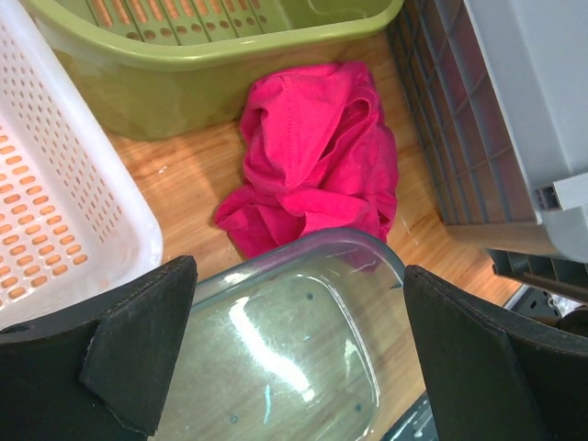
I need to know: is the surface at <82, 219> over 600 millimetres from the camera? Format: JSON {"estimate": false}
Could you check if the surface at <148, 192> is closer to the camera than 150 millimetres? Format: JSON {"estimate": false}
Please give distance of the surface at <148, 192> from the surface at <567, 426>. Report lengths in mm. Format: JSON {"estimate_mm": 333}
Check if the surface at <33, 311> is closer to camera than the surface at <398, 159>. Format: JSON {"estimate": true}
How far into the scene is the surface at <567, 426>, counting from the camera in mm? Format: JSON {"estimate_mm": 60}
